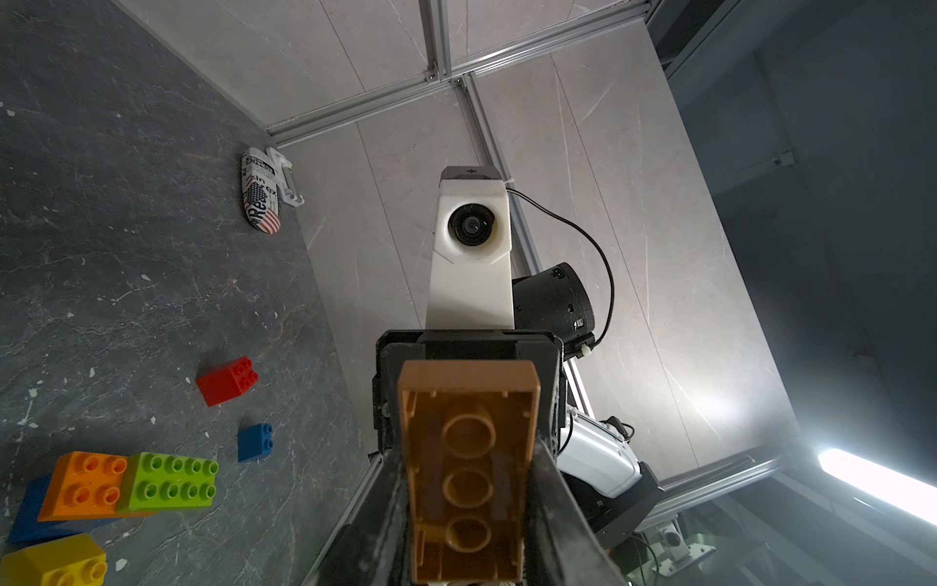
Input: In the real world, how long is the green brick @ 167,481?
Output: Somewhere around 2.5 inches.
